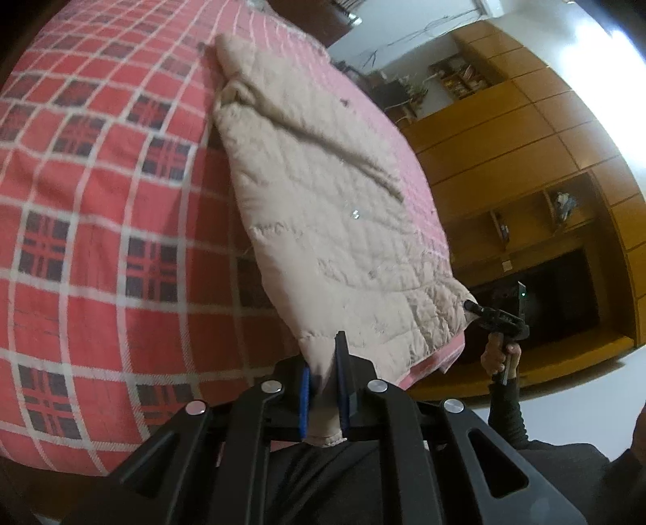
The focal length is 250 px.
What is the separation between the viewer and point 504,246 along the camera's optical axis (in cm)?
153.8

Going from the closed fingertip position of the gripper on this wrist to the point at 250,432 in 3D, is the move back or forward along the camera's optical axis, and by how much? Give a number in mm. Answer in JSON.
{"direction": "back", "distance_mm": 73}

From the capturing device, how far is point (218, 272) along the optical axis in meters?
0.17

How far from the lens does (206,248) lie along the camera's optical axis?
0.563 feet

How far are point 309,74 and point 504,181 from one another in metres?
1.64

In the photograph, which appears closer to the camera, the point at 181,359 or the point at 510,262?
the point at 181,359

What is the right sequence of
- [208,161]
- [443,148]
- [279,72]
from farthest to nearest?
[443,148], [279,72], [208,161]

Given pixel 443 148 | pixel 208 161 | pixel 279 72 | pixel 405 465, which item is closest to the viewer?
pixel 405 465

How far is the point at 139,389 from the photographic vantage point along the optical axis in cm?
10.8

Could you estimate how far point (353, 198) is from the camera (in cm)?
34.9

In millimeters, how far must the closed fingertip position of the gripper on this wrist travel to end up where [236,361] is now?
76

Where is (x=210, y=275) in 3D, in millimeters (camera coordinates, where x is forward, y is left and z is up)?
(169, 82, 0)

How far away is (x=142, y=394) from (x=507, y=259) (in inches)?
91.54

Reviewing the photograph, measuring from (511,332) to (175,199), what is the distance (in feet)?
1.77

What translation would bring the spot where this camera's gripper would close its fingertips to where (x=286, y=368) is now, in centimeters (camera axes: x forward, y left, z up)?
(-3.3, 1.5, -0.4)

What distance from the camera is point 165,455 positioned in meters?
0.05

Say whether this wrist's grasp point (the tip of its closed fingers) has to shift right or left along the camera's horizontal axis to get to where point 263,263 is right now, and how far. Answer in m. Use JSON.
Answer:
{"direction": "left", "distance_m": 0.032}

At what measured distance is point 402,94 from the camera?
192.1 cm

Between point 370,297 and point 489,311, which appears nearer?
point 370,297

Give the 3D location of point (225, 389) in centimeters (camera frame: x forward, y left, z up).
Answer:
(15.1, 6.8, -8.0)

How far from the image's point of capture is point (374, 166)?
16.19 inches

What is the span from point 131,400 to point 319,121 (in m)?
0.37

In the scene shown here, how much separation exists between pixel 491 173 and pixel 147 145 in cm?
199.6

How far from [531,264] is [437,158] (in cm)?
124.4

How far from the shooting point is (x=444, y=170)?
168.4 cm

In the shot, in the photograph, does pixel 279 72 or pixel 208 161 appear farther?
pixel 279 72

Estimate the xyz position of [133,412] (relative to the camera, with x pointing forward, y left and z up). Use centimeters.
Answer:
(9.9, 11.4, -8.3)
